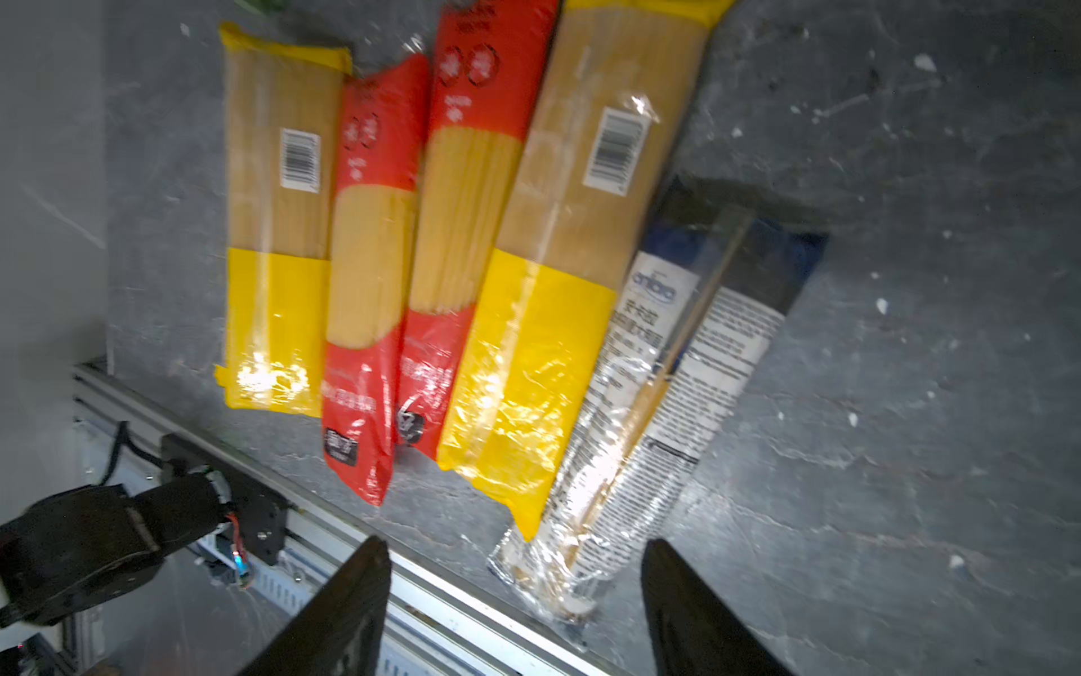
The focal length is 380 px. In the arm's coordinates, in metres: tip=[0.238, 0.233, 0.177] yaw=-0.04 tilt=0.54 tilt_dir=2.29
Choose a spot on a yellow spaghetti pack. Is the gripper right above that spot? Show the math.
Yellow spaghetti pack: pixel (621, 76)
Going straight down, the gripper lands at: (611, 413)
Gap right in the picture ≈ 0.003 m
Gap up in the picture ≈ 0.168 m
Picture right, in the arm's axes = (cos(yaw), sin(yaw)) = (cos(-0.04), sin(-0.04)) = (0.999, -0.040)
Picture up, in the arm's axes = (-sin(yaw), cos(yaw)) = (0.040, 0.999)
Move = gap right · picture right + gap up · picture up = 0.003 · (0.999, -0.040) + 0.168 · (0.040, 0.999) = (0.010, 0.168) m
Target = tip + move = (0.238, 0.233) + (0.010, 0.168) = (0.248, 0.401) m
Length of the move = √(0.010² + 0.168²) = 0.168 m
Lined up (within 0.02 m)? 0.168 ≥ 0.02, so no
